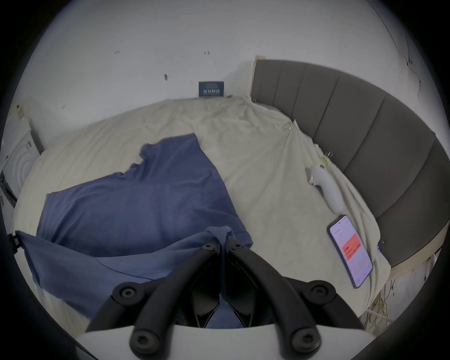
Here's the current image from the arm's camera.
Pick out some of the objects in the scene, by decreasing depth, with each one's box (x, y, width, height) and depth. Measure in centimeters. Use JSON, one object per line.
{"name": "dark blue box", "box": [199, 81, 25, 16], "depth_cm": 78.2}
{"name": "white handheld device", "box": [309, 165, 36, 49], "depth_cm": 25.6}

